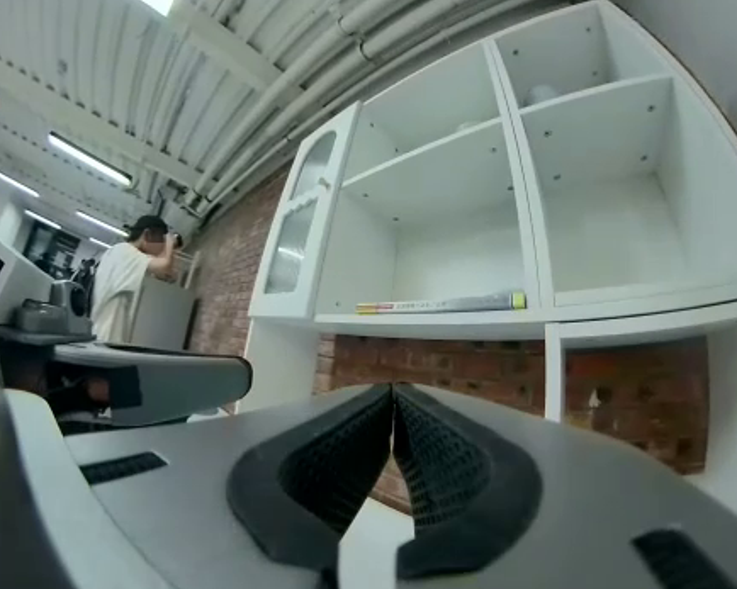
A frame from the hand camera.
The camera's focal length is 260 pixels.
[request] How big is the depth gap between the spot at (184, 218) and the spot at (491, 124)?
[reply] Around 112.5 inches deeper.
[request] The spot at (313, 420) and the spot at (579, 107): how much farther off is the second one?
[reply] Just about 6.4 inches.
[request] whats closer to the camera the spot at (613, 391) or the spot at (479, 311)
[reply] I'd say the spot at (479, 311).
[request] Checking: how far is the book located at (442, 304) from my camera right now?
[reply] Somewhere near 12.8 inches.
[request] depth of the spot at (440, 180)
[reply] I'd say 19.6 inches.
